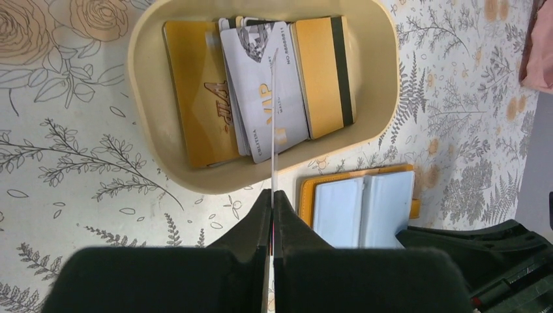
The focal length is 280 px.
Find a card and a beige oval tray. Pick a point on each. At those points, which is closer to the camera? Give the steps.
Card: pixel (252, 42), depth ≈ 17.6 cm
Beige oval tray: pixel (373, 40), depth ≈ 22.0 cm
Depths: 17.6 < 22.0
Closer to the camera: card
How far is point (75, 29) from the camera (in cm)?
14.3
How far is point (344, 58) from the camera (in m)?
0.223
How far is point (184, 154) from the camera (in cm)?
17.8
